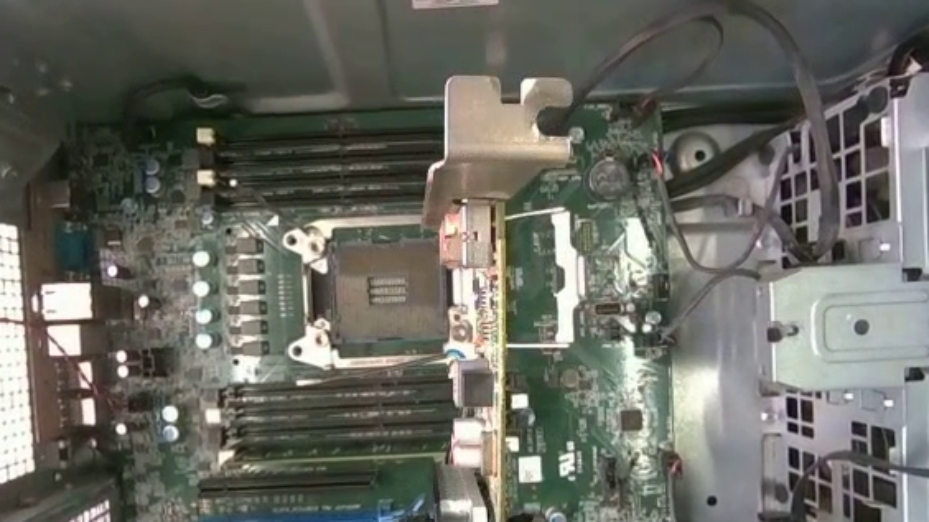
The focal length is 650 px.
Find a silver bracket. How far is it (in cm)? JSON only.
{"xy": [849, 326], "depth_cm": 25.2}
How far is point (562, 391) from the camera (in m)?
0.332
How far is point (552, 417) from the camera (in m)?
0.332
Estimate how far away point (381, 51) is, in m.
0.265
